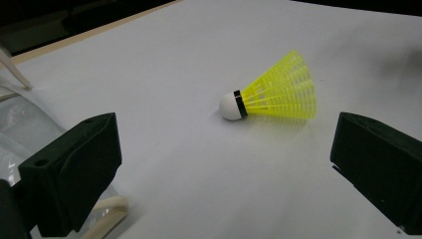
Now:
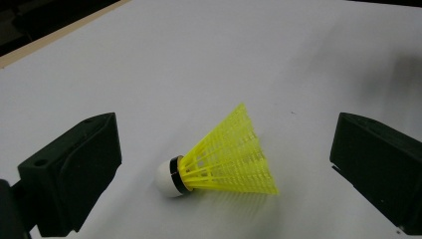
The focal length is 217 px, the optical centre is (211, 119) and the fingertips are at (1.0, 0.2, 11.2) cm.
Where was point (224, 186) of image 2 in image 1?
[276, 112]
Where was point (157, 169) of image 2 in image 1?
[223, 96]
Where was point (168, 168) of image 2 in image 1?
[233, 95]
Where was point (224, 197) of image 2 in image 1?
[270, 124]
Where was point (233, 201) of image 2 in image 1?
[277, 127]
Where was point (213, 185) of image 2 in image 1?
[268, 111]
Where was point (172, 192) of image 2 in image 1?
[234, 115]
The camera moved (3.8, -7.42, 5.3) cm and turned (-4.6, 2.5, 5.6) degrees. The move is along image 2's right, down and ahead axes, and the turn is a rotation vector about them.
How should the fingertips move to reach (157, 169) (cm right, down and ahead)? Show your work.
Same point in image 1: (223, 96)
Lens distortion: small
With the camera's turn undone = (223, 96) rotated by (4.6, -2.5, -5.6) degrees = (210, 78)
Disparity in y = 78 - 169 = -91 px
Pixels from centre = 78 - 119 = -41 px
Depth = (focal length * move down - pixels from centre * move ahead) / disparity = (217 * (-7.42) - (-41) * 5.3) / (-91) = (-1610.14 - (-217.3)) / (-91) = -1392.84 / (-91) = 15.3 cm
Right of the camera = (x - centre x) * depth / focal length = (157 - 211) * 15.3 / 217 = -3.8 cm
Down from the camera = (y - centre y) * depth / focal length = (169 - 119) * 15.3 / 217 = 3.5 cm
Offset = (right, down, depth) - fingertips = (-3.8, 3.5, 15.3) - (1.0, 0.2, 11.2) = (-4.8, 3.3, 4.1) cm
Is that point where the fingertips would close? no
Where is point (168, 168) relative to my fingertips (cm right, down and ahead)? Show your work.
Same point in image 1: (233, 95)
Lens distortion: small
With the camera's turn undone = (233, 95) rotated by (4.6, -2.5, -5.6) degrees = (220, 76)
Disparity in y = 76 - 168 = -92 px
Pixels from centre = 76 - 119 = -43 px
Depth = (focal length * move down - pixels from centre * move ahead) / disparity = (217 * (-7.42) - (-43) * 5.3) / (-92) = (-1610.14 - (-227.9)) / (-92) = -1382.24 / (-92) = 15.0 cm
Right of the camera = (x - centre x) * depth / focal length = (168 - 211) * 15.0 / 217 = -3.0 cm
Down from the camera = (y - centre y) * depth / focal length = (168 - 119) * 15.0 / 217 = 3.4 cm
Offset = (right, down, depth) - fingertips = (-3.0, 3.4, 15.0) - (1.0, 0.2, 11.2) = (-4.0, 3.2, 3.8) cm
Is that point where the fingertips would close? no
